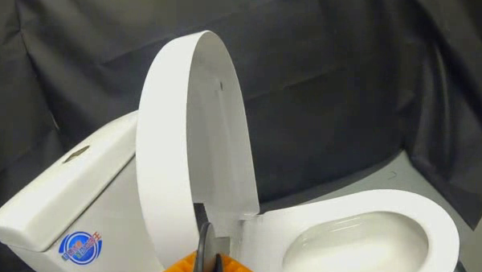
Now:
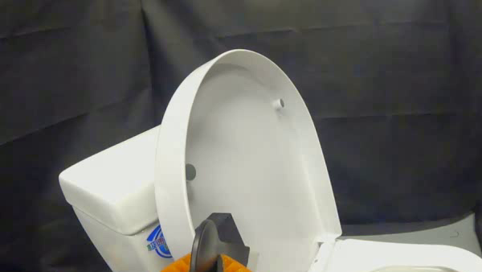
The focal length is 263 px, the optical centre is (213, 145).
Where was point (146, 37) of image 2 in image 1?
[37, 79]
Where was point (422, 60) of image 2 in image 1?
[299, 32]
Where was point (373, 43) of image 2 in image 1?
[246, 29]
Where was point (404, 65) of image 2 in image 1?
[282, 41]
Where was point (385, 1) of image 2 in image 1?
out of view
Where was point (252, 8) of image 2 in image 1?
[125, 27]
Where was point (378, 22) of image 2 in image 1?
[247, 8]
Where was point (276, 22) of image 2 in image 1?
[150, 34]
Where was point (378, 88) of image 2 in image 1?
[263, 69]
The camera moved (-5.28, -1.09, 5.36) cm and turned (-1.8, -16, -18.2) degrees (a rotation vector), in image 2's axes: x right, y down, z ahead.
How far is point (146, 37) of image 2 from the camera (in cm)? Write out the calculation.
In image 1: (37, 79)
Lens distortion: too large to triangulate
Estimated depth ≈ 97.0 cm
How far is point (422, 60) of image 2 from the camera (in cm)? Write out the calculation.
In image 1: (299, 32)
Lens distortion: too large to triangulate
Estimated depth ≈ 69.2 cm
